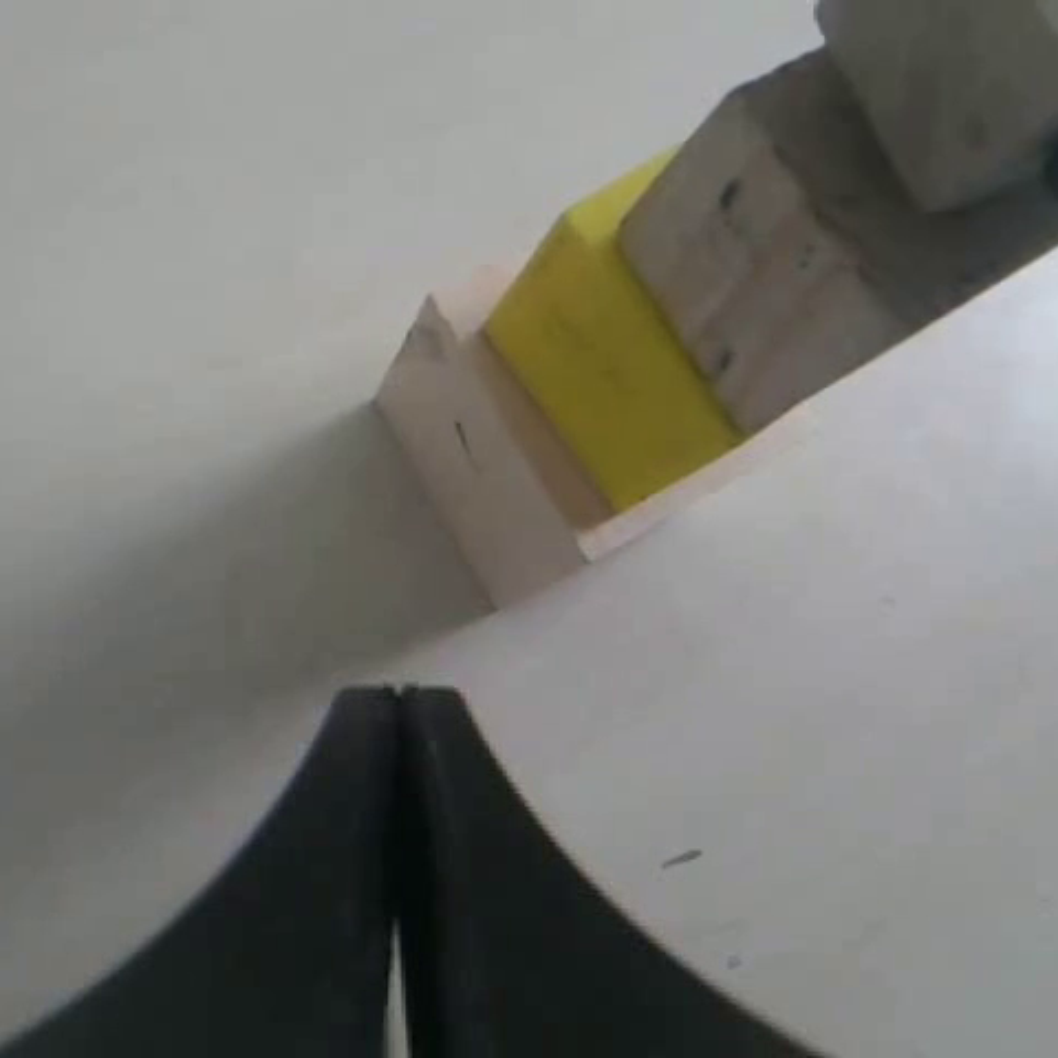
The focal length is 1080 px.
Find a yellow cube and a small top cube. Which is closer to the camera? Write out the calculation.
Yellow cube: at (580, 329), depth ≈ 23.9 cm
Small top cube: at (970, 89), depth ≈ 15.4 cm
Depths: 15.4 < 23.9
Closer: small top cube
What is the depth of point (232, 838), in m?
0.307
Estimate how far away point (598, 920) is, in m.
0.075
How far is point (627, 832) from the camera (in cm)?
33.0
